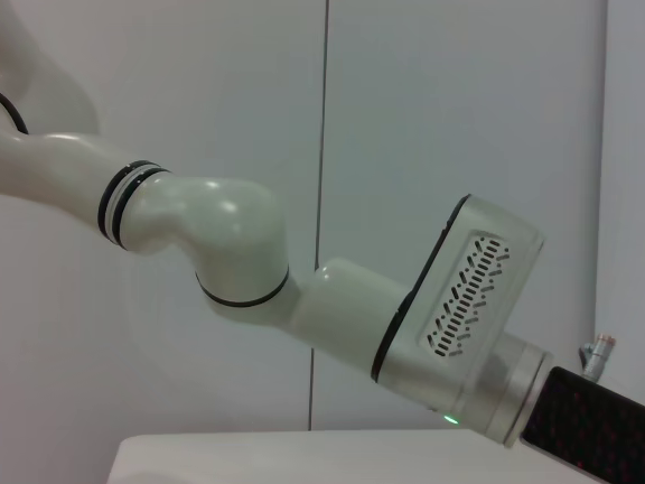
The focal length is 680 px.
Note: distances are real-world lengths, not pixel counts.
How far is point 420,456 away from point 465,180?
34.9cm

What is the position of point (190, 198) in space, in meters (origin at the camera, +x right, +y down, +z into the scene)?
(-0.078, -0.025, 0.402)

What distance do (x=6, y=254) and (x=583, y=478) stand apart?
68.8 centimetres

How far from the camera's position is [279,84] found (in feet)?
2.720

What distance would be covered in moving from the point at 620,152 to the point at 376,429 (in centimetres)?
47.2

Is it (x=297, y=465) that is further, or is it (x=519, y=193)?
(x=519, y=193)

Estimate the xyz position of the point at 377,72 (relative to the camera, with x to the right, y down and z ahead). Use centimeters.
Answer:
(6.9, -21.2, 84.9)

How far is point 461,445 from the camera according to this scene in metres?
0.826

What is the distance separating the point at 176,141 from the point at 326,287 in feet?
1.539

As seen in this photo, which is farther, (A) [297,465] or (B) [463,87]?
(B) [463,87]

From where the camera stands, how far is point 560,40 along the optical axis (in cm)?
88.9

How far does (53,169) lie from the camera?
0.424 m

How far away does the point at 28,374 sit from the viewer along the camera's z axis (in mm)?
798

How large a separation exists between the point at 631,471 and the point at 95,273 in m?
0.625

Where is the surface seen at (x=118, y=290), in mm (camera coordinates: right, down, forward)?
(-243, 58, 812)

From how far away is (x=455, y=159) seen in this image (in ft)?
2.869

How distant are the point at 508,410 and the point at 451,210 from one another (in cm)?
52.6

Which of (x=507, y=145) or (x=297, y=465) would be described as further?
(x=507, y=145)

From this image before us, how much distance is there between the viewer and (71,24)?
2.577 ft

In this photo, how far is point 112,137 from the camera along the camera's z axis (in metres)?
0.801

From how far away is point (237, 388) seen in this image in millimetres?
844
